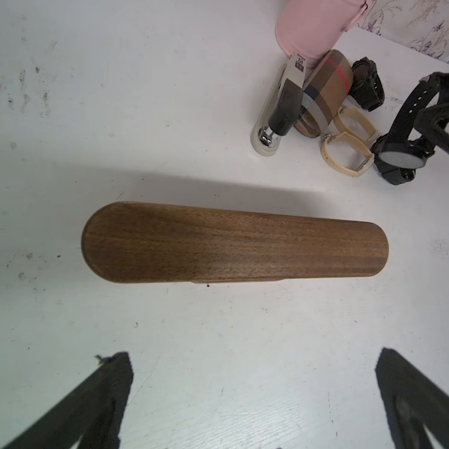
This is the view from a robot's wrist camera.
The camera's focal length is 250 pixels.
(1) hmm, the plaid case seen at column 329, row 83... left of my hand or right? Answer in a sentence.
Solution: To center on the plaid case seen at column 329, row 83, the arm must translate right.
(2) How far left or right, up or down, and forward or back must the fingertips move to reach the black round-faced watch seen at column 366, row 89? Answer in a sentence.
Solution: The end effector reaches the black round-faced watch seen at column 366, row 89 with its fingertips after moving 172 millimeters right, 82 millimeters up and 374 millimeters forward.
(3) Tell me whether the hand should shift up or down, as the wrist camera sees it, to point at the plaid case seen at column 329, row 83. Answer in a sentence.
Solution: In my own camera frame, to point at the plaid case seen at column 329, row 83 I have to go up.
